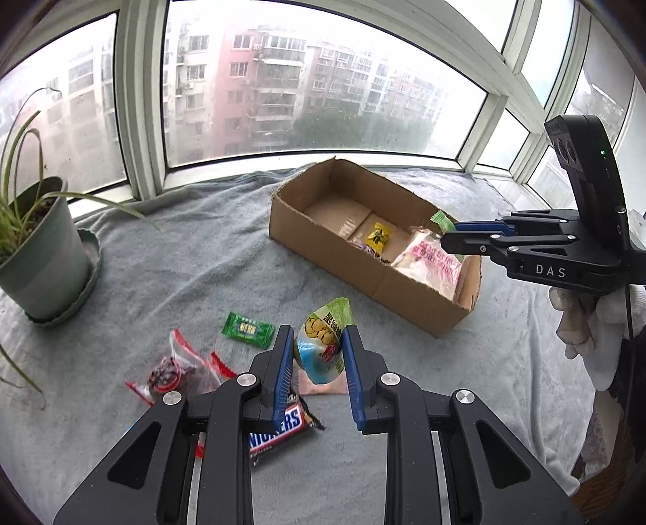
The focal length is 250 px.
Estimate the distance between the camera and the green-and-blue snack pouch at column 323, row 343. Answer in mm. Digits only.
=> 107
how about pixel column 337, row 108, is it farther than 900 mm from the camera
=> no
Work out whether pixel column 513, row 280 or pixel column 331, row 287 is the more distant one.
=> pixel column 513, row 280
